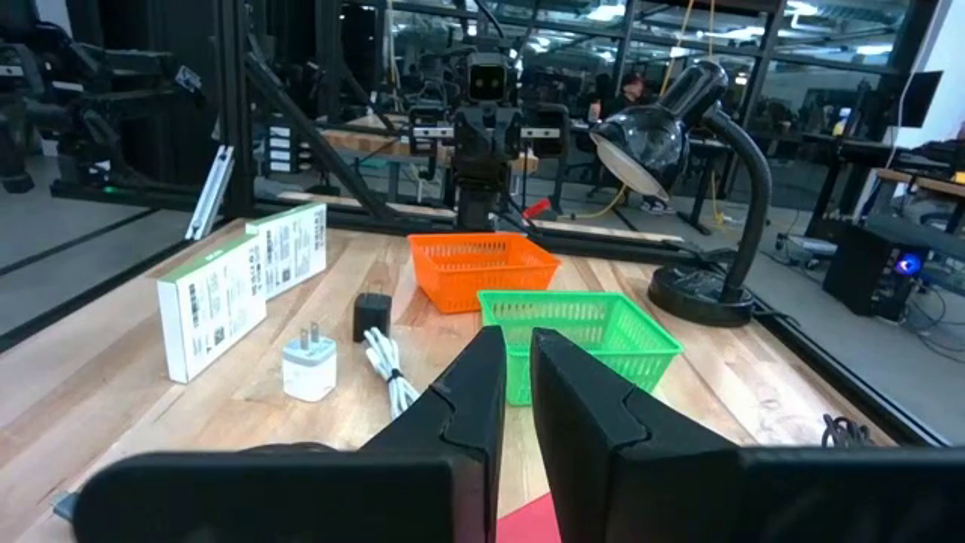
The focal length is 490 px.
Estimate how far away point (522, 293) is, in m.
0.474
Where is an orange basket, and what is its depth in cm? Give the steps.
Location: (460, 273)
Edge pixels: (416, 273), (554, 273)
Size in the image = 554 - 416 = 138 px
Physical size ≈ 15.8 cm
Distance from the camera = focal length * physical size / size in the image = 490 * 15.8 / 138 = 56.1 cm
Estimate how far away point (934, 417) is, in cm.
197.9
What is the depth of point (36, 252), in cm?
238.3
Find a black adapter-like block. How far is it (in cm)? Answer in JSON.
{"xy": [373, 303], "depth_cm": 45.5}
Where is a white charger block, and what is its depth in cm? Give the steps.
Location: (309, 370)
Edge pixels: (309, 341), (309, 400)
Size in the image = 400 - 341 = 59 px
Physical size ≈ 4.5 cm
Distance from the camera = focal length * physical size / size in the image = 490 * 4.5 / 59 = 37.4 cm
